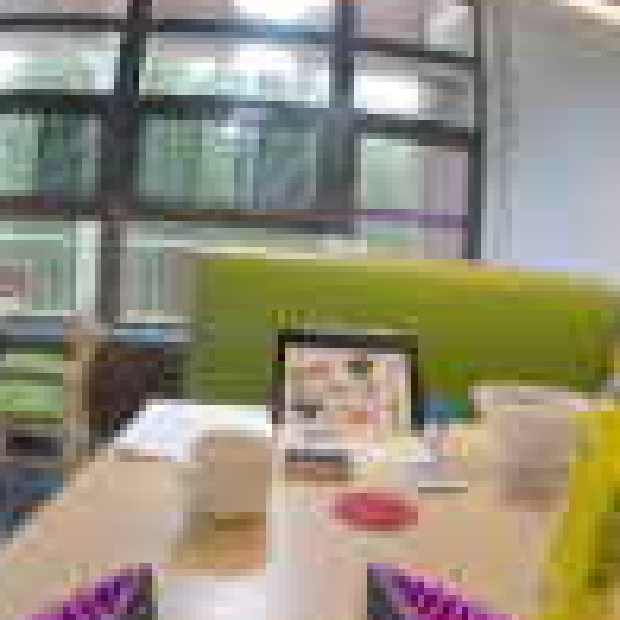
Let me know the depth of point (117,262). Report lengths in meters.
Roughly 3.223 meters.
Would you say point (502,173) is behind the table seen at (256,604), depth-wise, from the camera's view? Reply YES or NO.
YES.
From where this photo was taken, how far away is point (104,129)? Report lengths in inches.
Roughly 122.6 inches.
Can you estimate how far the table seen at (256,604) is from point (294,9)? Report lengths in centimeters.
Roughly 230.5 centimeters.
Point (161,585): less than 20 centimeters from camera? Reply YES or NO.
NO.
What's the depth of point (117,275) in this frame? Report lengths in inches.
Roughly 127.1 inches.
